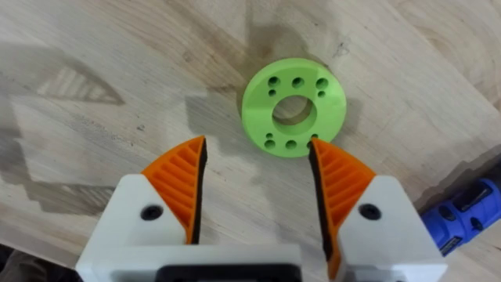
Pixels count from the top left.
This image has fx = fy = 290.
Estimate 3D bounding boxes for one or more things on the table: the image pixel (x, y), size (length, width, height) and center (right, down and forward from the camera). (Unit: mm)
1. green round disc: [279, 80]; [84, 84, 21]; [35, -30, 246] mm

